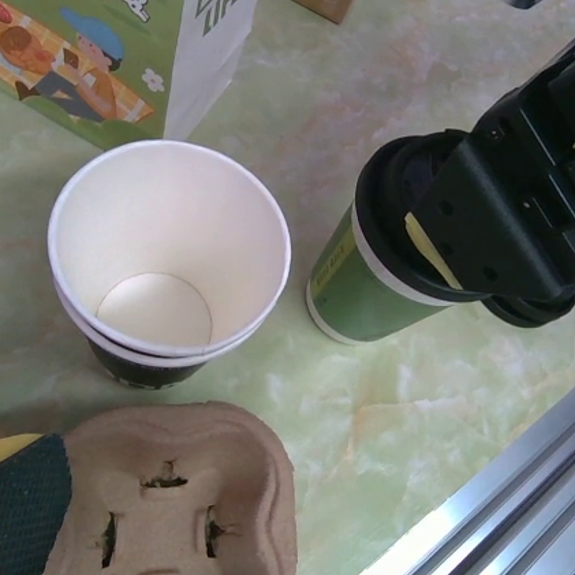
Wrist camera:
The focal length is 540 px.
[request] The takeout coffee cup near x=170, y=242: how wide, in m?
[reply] 0.086 metres.
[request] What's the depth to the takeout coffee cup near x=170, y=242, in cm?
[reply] 27.4 centimetres.
